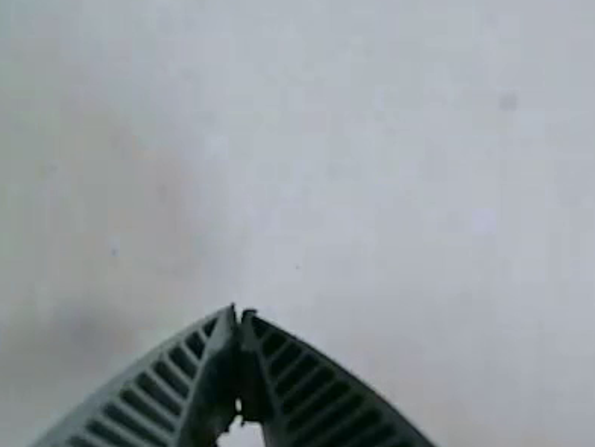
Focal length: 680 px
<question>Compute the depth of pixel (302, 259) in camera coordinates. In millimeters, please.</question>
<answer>Close to 140 millimeters.</answer>
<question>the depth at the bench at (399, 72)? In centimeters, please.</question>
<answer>About 14.6 centimeters from the camera.</answer>
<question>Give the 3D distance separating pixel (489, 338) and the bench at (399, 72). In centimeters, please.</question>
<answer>The distance is about 6.0 centimeters.</answer>
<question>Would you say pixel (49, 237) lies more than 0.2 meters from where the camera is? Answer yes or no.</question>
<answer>no</answer>
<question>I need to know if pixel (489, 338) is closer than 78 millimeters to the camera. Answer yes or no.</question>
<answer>no</answer>
